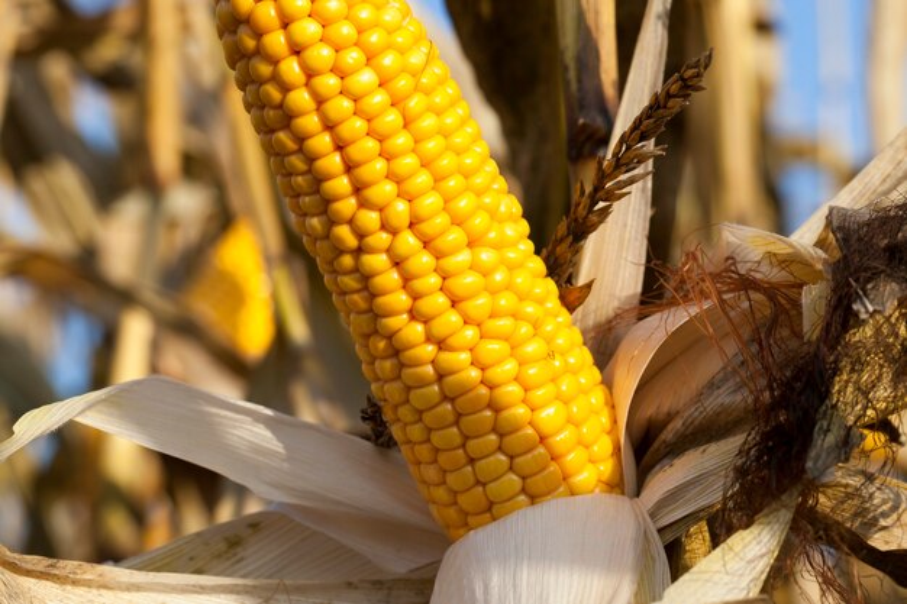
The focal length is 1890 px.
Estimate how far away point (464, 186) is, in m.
0.40
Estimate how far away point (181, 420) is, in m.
0.44
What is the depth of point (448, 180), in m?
0.40
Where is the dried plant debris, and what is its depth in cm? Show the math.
Location: (617, 175)
Edges: (551, 277), (710, 51)
Size in pixels = sqrt((710 - 551)^2 + (277 - 51)^2) = 276 px
True size ≈ 6.0 cm
Distance = focal length * true size / size in pixels = 1890 * 6.0 / 276 = 41.1 cm
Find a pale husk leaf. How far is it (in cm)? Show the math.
Location: (260, 554)
Edges: (120, 562), (387, 574)
Size in pixels = sqrt((387 - 120)^2 + (574 - 562)^2) = 267 px
True size ≈ 6.4 cm
Distance = focal length * true size / size in pixels = 1890 * 6.4 / 267 = 45.3 cm
